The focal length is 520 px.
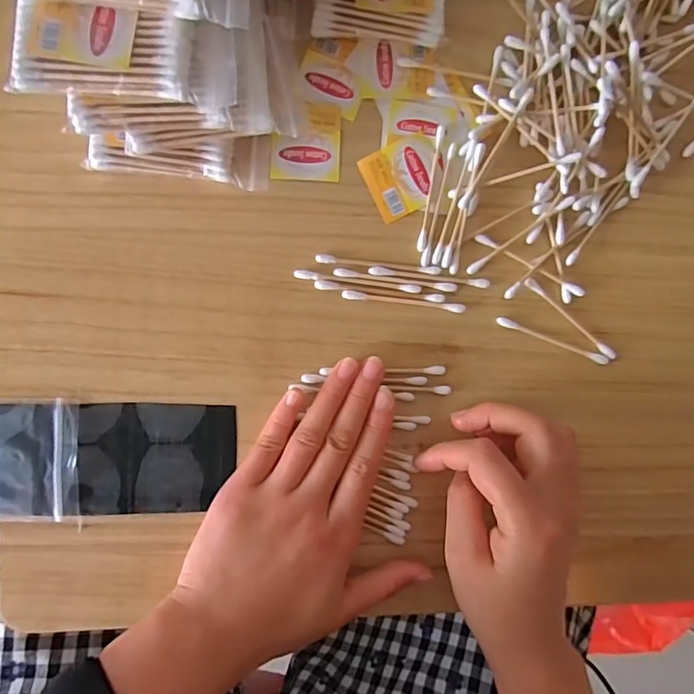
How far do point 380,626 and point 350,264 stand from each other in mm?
278

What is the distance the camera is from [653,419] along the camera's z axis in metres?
0.315

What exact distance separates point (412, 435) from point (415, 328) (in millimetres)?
62

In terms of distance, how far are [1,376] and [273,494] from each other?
161 mm

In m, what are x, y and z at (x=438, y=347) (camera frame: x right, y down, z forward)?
(0.053, 0.000, 0.300)

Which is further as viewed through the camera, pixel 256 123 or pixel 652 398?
pixel 652 398

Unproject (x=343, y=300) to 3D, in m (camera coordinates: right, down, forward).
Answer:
(-0.002, -0.026, 0.292)

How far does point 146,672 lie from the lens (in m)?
0.238

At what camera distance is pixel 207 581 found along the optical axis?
263 mm

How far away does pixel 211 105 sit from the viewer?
9.45 inches

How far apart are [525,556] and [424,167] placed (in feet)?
0.694

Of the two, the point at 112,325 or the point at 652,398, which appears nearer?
the point at 112,325

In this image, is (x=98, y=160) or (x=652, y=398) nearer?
(x=98, y=160)

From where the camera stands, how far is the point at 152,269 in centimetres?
28.7

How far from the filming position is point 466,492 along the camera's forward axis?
27.2cm

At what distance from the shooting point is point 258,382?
0.293 m

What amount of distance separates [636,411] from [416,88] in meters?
0.232

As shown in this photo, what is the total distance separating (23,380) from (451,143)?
27.2 cm

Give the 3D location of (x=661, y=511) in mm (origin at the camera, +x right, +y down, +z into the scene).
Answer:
(193, 101, 319)

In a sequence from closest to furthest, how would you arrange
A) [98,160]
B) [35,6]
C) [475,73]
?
1. [35,6]
2. [98,160]
3. [475,73]

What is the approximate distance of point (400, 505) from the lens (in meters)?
0.298

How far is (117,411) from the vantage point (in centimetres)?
28.5

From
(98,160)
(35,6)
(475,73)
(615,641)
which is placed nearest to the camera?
(35,6)
